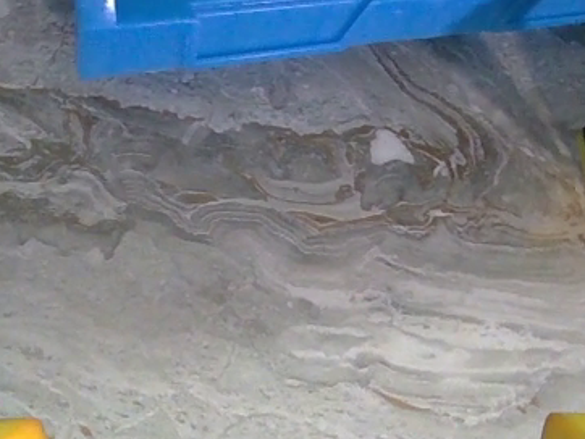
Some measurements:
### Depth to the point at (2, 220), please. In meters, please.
0.232

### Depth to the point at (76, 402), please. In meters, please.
0.220

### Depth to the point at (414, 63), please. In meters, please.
0.316

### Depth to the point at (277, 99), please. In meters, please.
0.285

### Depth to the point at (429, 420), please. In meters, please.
0.257

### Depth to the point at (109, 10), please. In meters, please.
0.205

